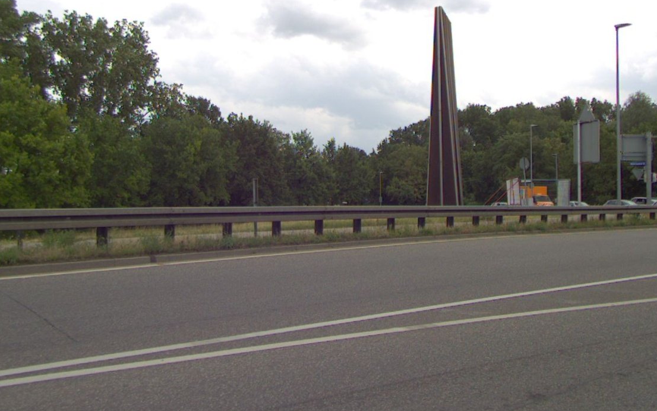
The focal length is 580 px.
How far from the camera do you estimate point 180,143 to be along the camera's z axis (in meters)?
64.7

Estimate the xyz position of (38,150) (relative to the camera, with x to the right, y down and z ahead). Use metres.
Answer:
(-24.97, -4.54, 48.59)

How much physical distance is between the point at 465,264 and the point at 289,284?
3.97 meters

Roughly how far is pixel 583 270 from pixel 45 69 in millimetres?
81576

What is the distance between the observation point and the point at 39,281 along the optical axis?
7.06m

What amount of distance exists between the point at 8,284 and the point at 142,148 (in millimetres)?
62042

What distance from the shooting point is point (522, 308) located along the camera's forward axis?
22.7ft

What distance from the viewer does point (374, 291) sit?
24.5 feet

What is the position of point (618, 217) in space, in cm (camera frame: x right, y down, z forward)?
(1120, 44, 2360)

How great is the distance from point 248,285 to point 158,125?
64.7m

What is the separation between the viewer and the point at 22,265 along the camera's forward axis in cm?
811

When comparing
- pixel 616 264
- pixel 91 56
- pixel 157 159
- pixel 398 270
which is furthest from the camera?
pixel 91 56

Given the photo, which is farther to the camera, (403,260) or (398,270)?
(403,260)

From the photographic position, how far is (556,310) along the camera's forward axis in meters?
6.87

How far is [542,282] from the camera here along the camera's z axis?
8911mm

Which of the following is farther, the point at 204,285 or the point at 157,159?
the point at 157,159

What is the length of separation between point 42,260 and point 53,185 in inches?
1706

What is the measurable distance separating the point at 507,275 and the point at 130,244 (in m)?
6.07

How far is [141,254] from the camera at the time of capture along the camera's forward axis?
31.1ft

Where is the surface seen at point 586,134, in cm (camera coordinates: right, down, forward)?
(1019, -271, 2392)

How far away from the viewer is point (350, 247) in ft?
40.0

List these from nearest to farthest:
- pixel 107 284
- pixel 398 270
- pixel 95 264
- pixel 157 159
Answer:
pixel 107 284 < pixel 95 264 < pixel 398 270 < pixel 157 159

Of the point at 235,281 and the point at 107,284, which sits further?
the point at 235,281
